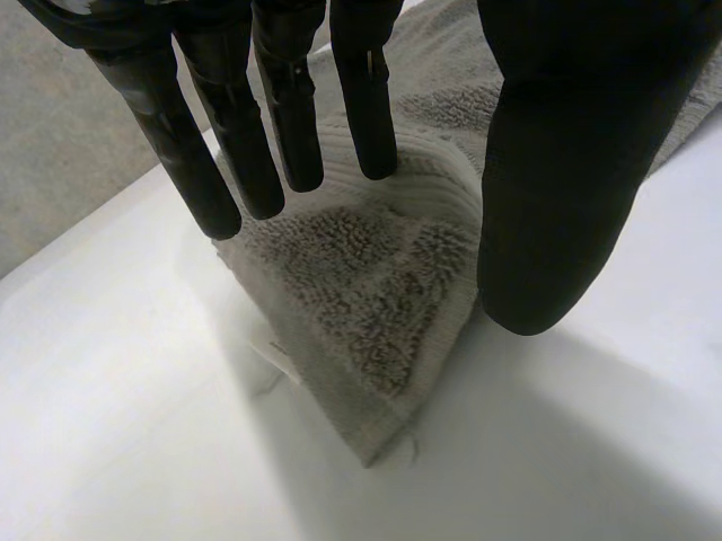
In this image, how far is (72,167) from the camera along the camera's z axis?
59.0cm

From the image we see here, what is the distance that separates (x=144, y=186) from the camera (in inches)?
22.08

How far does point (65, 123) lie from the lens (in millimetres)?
570

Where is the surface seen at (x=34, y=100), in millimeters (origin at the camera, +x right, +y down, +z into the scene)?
(-409, -217, 547)

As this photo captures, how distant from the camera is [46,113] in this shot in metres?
0.557

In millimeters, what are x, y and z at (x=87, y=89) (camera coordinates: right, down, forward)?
(-357, -240, 570)

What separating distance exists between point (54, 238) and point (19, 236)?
39 millimetres

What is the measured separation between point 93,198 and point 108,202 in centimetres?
2.5

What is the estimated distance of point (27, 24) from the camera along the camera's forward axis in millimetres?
522

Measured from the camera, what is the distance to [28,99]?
544mm

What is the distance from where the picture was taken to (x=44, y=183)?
1.905ft

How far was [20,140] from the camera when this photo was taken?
0.553m

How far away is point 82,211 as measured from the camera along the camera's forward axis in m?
0.612

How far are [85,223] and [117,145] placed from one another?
11.6 cm

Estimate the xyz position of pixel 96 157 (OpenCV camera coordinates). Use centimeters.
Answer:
(-36.2, -16.0, 59.9)
